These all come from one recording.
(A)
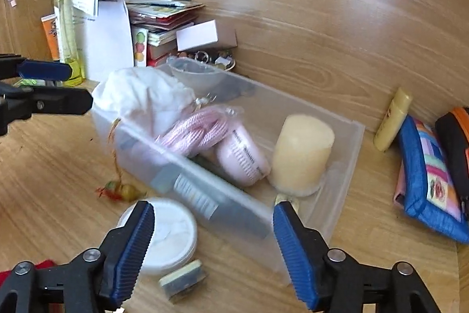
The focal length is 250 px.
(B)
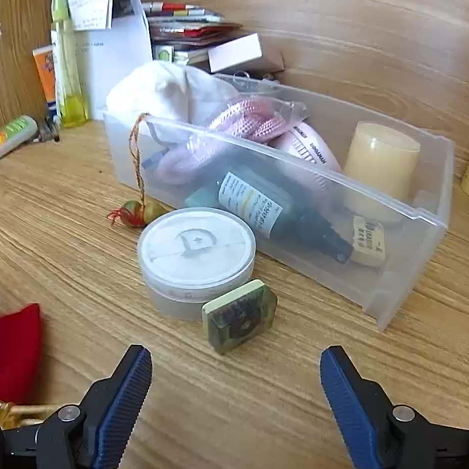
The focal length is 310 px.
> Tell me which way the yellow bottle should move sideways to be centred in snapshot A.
left
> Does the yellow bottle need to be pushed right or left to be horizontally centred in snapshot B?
right
